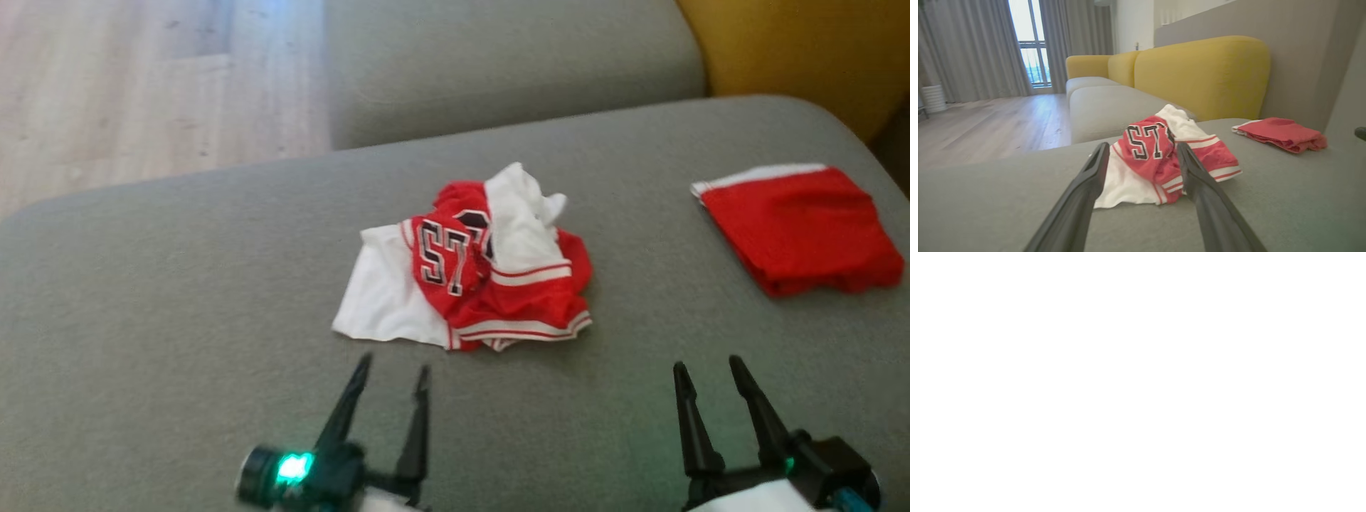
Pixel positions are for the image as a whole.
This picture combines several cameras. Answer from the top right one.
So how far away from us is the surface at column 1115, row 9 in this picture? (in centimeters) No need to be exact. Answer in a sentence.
The distance between the lens and the surface at column 1115, row 9 is 295 cm.
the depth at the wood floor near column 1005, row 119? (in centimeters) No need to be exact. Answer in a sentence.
Along the camera's viewing axis, the wood floor near column 1005, row 119 is 187 cm out.
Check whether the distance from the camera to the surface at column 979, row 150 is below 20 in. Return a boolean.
false
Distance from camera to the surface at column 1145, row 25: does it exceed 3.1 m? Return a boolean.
false
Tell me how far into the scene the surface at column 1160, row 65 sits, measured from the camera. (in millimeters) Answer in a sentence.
Seen from the camera, the surface at column 1160, row 65 lies at a depth of 1171 mm.
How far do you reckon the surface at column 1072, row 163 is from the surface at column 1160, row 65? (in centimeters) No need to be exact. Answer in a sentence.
The distance separating the surface at column 1072, row 163 and the surface at column 1160, row 65 is roughly 102 cm.
